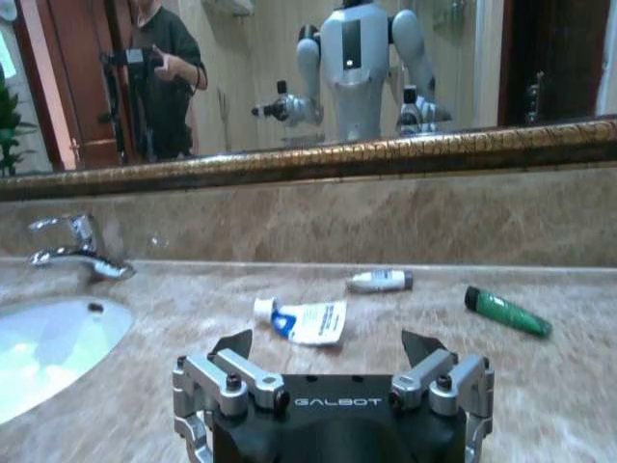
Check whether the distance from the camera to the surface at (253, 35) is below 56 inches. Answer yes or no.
no
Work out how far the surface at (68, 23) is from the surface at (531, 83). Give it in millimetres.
roughly 2926 millimetres
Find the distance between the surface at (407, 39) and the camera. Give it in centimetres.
roughly 127 centimetres
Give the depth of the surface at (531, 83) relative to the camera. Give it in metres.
roughly 1.42 metres
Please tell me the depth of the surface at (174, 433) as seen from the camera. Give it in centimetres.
roughly 33 centimetres
